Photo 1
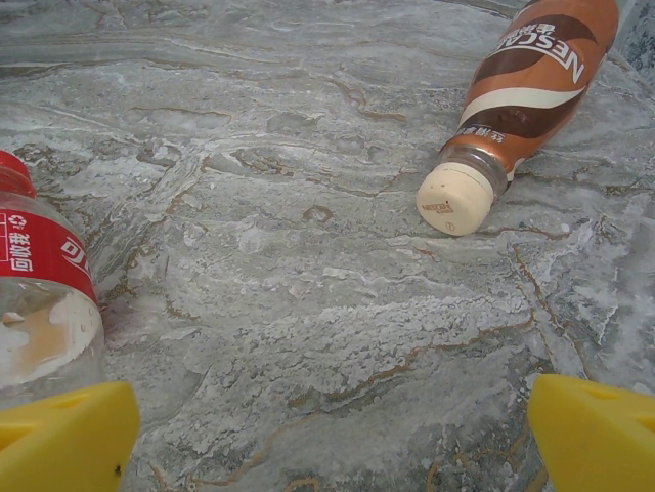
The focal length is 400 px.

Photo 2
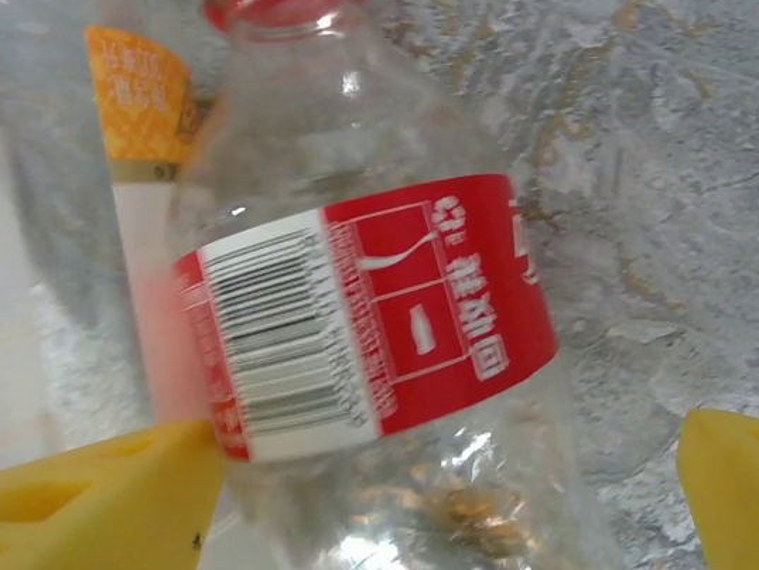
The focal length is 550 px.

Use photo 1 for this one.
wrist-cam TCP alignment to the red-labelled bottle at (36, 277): left by 3.6 in, up by 0.4 in
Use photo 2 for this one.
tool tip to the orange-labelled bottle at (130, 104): 3.4 in
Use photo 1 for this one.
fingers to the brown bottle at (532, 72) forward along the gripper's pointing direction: 5.3 in
